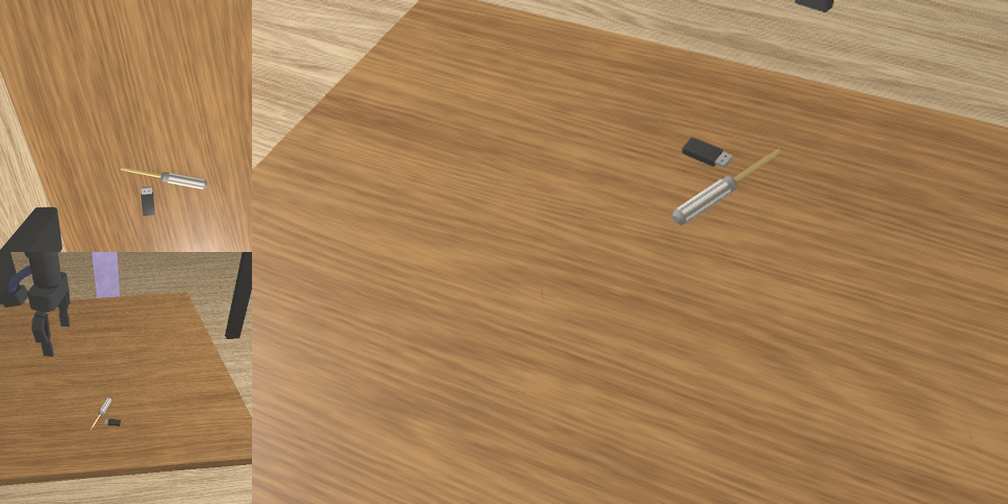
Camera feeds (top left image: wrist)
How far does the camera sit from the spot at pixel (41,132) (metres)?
around 0.342m
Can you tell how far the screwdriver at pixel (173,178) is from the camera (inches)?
around 12.7in
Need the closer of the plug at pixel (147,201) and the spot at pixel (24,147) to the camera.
the plug at pixel (147,201)
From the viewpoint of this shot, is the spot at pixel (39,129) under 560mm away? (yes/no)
yes
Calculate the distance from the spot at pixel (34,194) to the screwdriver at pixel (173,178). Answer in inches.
around 41.5in
